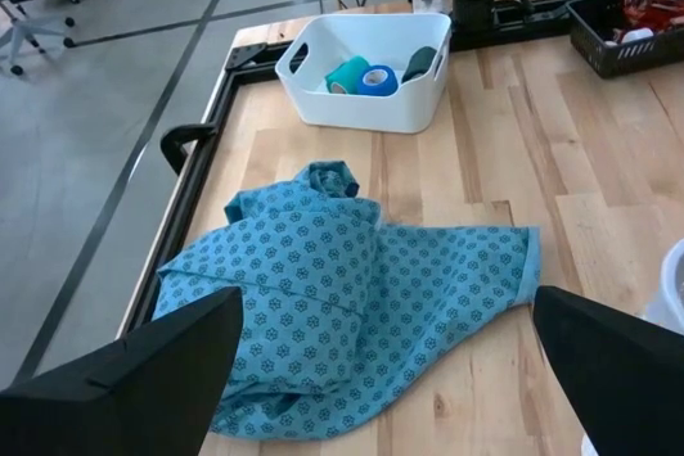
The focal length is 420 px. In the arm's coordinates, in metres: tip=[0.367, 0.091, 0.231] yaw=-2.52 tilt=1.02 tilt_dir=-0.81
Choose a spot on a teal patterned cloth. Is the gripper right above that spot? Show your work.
Teal patterned cloth: at (350, 302)
Going straight down, the gripper lands at: (441, 455)
Error right in the image ≈ -0.056 m
Error up in the image ≈ 0.104 m
Image right, in the arm's axes = (cos(yaw), sin(yaw)) = (cos(-2.52), sin(-2.52)) = (-0.813, -0.582)
Image up, in the arm's axes = (-sin(yaw), cos(yaw)) = (0.582, -0.813)
Move = error right × image right + error up × image up = -0.056 × (-0.813, -0.582) + 0.104 × (0.582, -0.813) = (0.106, -0.052) m
Goal = tip + move = (0.367, 0.091) + (0.106, -0.052) = (0.473, 0.039) m
Distance to move = √(0.106² + (-0.052)²) = 0.118 m
Lined up (within 0.02 m)? 0.118 ≥ 0.02, so no
